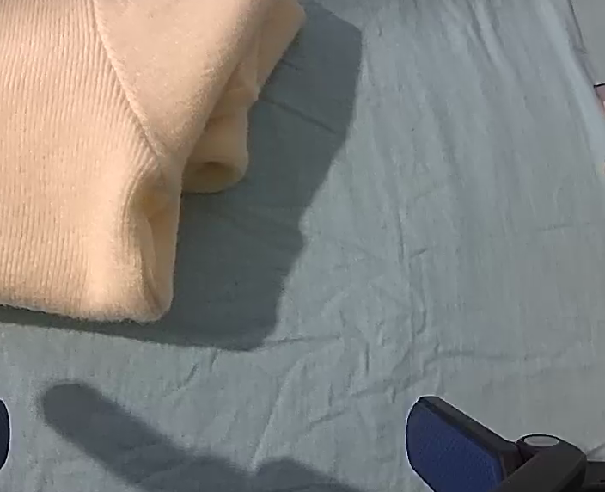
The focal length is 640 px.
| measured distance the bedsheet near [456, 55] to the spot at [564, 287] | 13.5cm |
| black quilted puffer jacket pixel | not visible |
